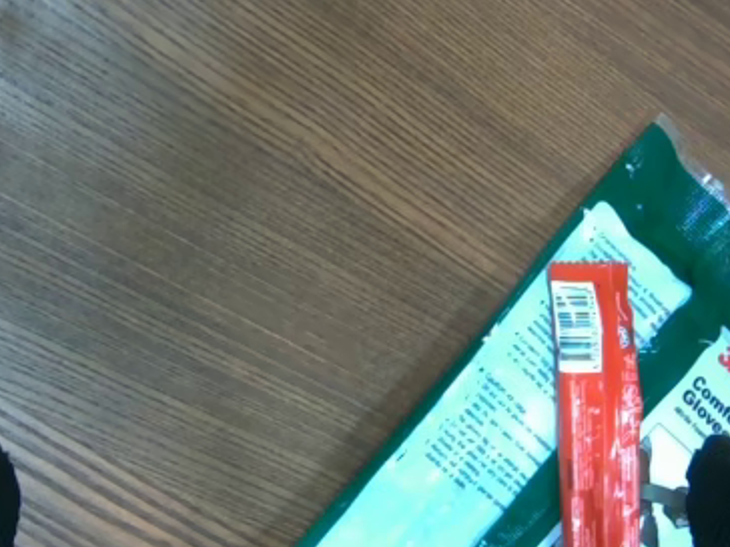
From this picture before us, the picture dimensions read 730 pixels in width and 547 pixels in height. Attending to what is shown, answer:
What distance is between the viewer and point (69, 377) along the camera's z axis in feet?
0.712

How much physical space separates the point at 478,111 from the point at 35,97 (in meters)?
0.154

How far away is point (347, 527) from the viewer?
228 mm

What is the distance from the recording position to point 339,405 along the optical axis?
237mm

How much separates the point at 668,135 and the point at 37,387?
252 mm

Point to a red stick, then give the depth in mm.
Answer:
(592, 425), 232 mm

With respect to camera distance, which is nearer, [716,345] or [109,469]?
[109,469]

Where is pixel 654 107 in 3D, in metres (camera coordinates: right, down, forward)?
(0.116, -0.066, 0.257)

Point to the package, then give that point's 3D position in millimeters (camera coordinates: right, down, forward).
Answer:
(476,465), at (40, 69, 238)

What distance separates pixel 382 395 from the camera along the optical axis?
24.0 centimetres

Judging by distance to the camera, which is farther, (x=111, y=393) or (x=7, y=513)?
(x=111, y=393)

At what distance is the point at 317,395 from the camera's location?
0.235m

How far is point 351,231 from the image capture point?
0.234 m

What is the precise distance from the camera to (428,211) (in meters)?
0.239

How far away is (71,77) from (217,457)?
0.138m

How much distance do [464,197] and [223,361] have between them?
105mm

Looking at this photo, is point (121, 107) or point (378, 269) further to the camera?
point (378, 269)

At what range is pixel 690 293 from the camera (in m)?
0.255

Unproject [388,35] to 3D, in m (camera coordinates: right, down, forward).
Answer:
(0.008, -0.086, 0.232)
